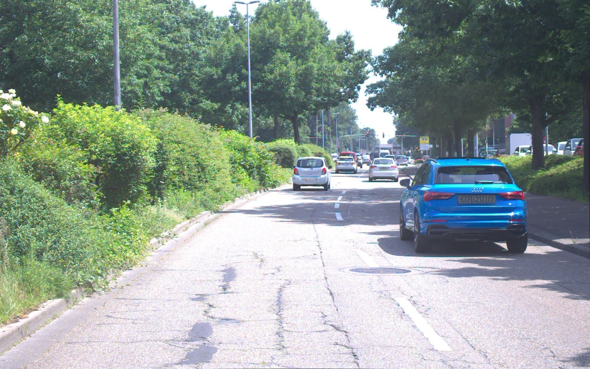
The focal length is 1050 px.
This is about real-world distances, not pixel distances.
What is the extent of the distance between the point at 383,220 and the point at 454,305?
1425cm

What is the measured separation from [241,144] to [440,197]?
23449mm

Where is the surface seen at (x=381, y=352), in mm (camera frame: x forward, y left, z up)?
(8329, -701, -1350)

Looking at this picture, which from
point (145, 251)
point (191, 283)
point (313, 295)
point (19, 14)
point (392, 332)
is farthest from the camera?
point (19, 14)

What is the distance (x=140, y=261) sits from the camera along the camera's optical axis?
1494cm

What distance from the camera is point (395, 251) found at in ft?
57.5

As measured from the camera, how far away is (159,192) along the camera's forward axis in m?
22.5

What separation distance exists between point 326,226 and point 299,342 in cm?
1446

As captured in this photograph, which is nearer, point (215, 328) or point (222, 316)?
point (215, 328)

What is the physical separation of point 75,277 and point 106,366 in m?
3.43

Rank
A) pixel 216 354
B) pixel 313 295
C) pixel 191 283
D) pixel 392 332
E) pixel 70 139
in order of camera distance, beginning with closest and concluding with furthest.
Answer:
pixel 216 354
pixel 392 332
pixel 313 295
pixel 191 283
pixel 70 139

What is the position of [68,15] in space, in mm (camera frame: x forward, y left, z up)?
(52493, 11184, 8174)

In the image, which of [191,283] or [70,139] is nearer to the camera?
[191,283]

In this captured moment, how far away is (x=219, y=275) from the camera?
1376cm

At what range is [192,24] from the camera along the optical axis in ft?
260

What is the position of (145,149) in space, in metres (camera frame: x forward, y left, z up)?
(20.48, 2.87, 0.61)

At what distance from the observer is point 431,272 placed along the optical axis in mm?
14429

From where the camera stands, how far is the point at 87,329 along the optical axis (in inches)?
368

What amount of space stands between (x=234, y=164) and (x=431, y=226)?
1752cm

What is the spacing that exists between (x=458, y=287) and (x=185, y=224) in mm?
10156

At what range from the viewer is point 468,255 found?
55.2 ft

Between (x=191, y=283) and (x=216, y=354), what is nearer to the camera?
(x=216, y=354)

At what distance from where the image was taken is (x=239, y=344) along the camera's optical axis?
865cm
